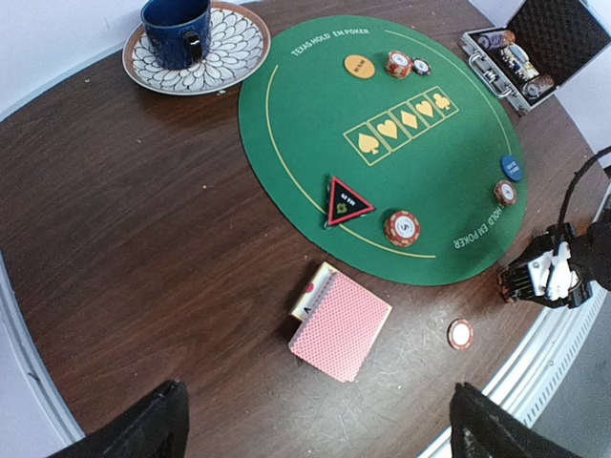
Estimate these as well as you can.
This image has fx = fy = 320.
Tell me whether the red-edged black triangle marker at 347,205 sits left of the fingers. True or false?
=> false
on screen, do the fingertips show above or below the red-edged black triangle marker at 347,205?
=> The fingertips appear below the red-edged black triangle marker at 347,205 in the image.
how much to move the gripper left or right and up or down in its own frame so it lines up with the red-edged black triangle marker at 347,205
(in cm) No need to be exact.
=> The gripper should go 3 cm to the right and 3 cm down.
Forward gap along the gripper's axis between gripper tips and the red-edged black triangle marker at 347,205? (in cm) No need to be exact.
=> That'd be 29 cm.
